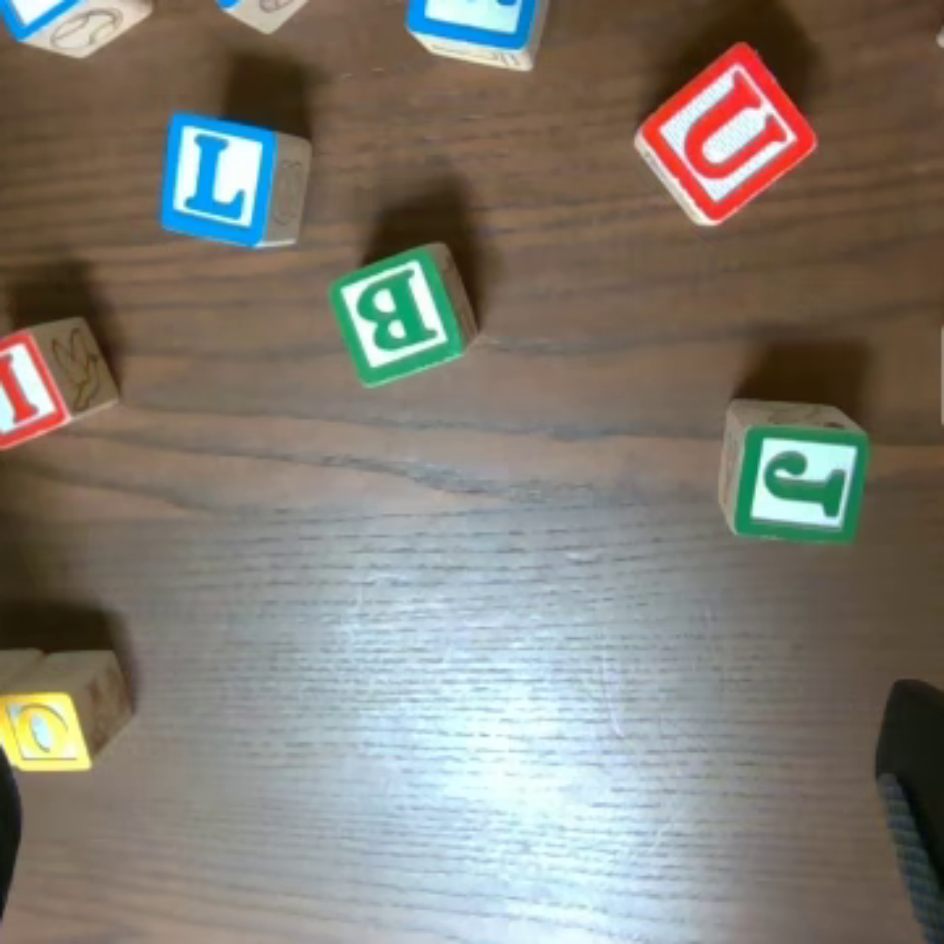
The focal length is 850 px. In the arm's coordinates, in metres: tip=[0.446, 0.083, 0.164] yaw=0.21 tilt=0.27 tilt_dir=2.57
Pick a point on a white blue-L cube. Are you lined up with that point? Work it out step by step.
White blue-L cube: at (234, 169)
Going straight down, the gripper lands at: (529, 453)
Offset right in the picture ≈ -0.077 m
Offset up in the picture ≈ 0.079 m
Picture right, in the arm's axes = (cos(yaw), sin(yaw)) = (cos(0.21), sin(0.21)) = (0.978, 0.208)
Picture up, in the arm's axes = (-sin(yaw), cos(yaw)) = (-0.208, 0.978)
Move = offset right × picture right + offset up × picture up = -0.077 × (0.978, 0.208) + 0.079 × (-0.208, 0.978) = (-0.092, 0.061) m
New position = tip + move = (0.446, 0.083) + (-0.092, 0.061) = (0.354, 0.144) m
Distance to move = √((-0.092)² + 0.061²) = 0.110 m
Lined up (within 0.02 m)? 0.110 ≥ 0.02, so no
